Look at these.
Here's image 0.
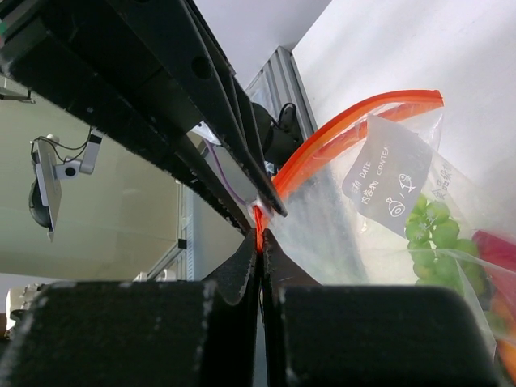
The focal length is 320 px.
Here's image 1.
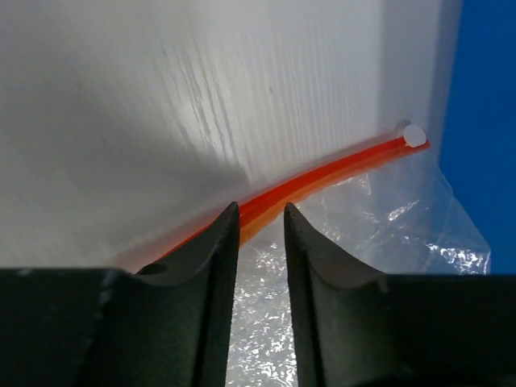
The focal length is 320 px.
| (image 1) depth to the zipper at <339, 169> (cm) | 19.4 |
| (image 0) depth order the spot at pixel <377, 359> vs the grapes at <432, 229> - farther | grapes at <432, 229> |
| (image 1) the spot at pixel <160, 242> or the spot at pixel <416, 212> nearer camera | spot at pixel <160, 242> |
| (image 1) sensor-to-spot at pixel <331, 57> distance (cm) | 17.1 |
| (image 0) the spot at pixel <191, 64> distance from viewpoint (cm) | 13.5 |
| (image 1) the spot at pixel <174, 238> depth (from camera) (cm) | 15.7 |
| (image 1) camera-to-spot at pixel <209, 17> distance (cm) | 13.2 |
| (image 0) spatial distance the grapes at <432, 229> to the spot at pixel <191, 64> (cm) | 27.4 |
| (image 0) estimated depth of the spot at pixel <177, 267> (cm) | 93.6 |
